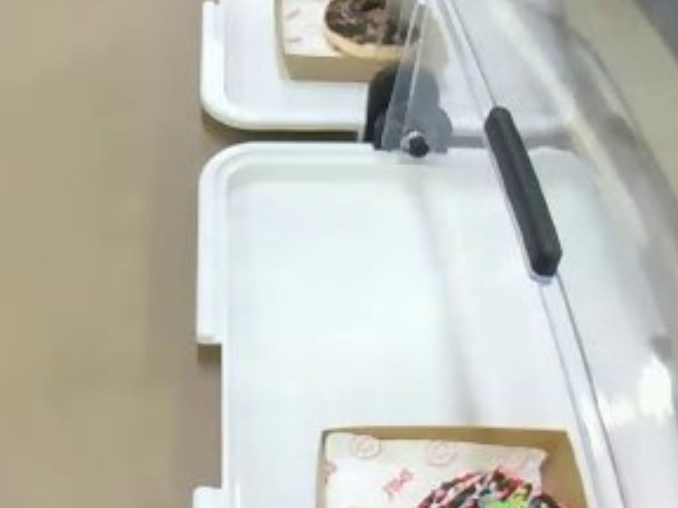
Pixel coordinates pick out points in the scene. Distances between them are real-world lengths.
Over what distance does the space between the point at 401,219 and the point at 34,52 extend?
1.240 feet

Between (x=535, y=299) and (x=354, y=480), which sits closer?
(x=354, y=480)

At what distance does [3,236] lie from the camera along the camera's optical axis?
57.2cm

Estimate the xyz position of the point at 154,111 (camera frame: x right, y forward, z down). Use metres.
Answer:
(-0.150, 0.683, -0.118)

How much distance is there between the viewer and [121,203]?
606 millimetres

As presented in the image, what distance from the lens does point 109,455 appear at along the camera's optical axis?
0.466m

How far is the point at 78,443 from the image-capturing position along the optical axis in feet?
1.536

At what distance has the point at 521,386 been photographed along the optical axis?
523mm

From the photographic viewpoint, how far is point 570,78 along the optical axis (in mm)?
506

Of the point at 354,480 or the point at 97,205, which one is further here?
the point at 97,205

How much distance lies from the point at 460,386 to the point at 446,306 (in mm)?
63

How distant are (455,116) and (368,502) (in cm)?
29.3

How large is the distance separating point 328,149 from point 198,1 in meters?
0.285

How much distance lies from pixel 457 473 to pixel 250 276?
193 millimetres

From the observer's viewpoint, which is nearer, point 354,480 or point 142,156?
point 354,480

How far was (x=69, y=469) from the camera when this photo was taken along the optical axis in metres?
0.457

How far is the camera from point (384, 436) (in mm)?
465

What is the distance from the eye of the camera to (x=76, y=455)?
463 mm

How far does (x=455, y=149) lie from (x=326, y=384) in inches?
8.97

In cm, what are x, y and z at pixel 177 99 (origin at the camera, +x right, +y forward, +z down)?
(-13.2, 69.5, -12.9)

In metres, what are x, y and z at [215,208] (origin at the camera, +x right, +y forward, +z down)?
(-0.083, 0.576, -0.031)
